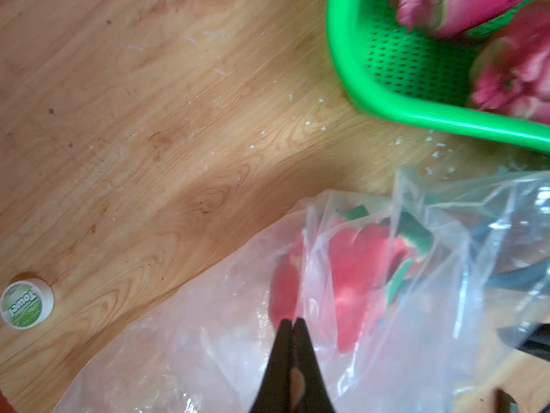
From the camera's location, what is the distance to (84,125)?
10.09 inches

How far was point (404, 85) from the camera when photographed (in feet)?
0.761

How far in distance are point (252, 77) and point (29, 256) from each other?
0.294m

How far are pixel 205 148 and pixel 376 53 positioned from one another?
20.5cm

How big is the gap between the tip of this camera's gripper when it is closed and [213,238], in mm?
169

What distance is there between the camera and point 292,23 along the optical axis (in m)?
0.241

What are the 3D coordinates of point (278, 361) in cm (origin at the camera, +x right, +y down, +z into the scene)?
(0.1, 4.4, 7.2)

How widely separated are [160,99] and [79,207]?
0.447ft

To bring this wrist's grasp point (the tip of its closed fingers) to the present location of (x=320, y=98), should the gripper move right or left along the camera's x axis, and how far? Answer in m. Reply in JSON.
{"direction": "right", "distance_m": 0.042}

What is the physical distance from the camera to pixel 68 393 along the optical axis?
0.262 metres

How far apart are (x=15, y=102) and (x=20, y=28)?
0.073 m

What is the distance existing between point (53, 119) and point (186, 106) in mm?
141

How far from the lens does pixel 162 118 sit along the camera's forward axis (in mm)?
251

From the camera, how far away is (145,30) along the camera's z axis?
251 mm

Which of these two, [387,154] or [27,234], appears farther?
[27,234]

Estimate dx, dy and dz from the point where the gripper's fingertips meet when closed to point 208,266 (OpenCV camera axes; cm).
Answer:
(-7.6, 1.1, 15.4)

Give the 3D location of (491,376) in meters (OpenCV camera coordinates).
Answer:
(0.228, 0.167, 0.232)

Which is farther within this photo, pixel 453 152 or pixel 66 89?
pixel 66 89

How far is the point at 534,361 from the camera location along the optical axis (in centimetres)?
22.9

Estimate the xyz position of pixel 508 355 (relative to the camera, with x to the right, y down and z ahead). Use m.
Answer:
(0.242, 0.145, 0.227)

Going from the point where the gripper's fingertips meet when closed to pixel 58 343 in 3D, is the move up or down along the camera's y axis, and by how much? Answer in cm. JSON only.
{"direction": "down", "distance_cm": 8.6}

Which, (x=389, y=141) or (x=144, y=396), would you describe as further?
(x=144, y=396)

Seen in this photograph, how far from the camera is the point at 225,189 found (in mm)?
248

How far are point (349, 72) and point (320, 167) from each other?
0.364 ft

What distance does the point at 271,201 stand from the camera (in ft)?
0.803
